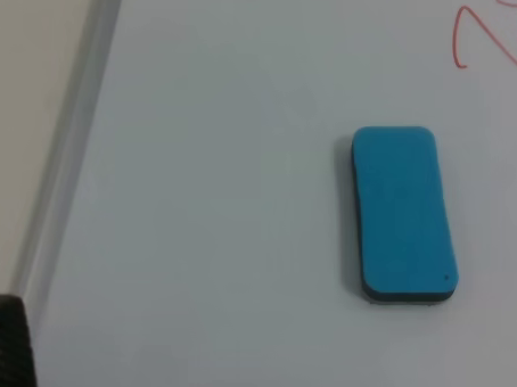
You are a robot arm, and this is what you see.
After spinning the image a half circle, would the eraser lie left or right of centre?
left

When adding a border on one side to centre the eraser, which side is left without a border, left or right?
left

